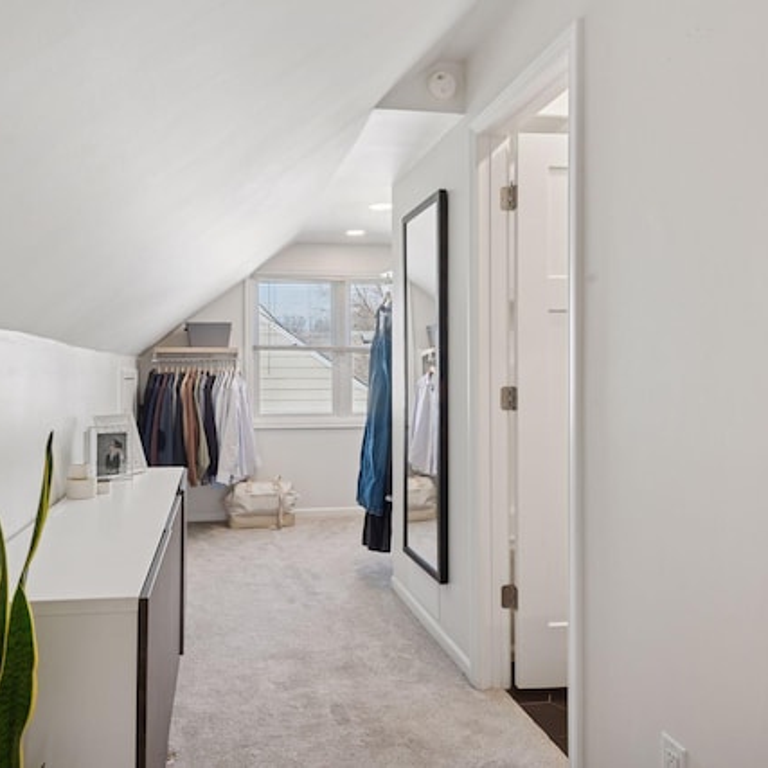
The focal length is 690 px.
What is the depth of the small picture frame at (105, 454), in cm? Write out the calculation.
Edge pixels: (108, 424), (108, 480)
Actual size ≈ 23.7 cm
Size in pixels = 480 - 424 = 56 px
Depth = focal length * actual size / size in pixels = 690 * 23.7 / 56 = 292.0 cm
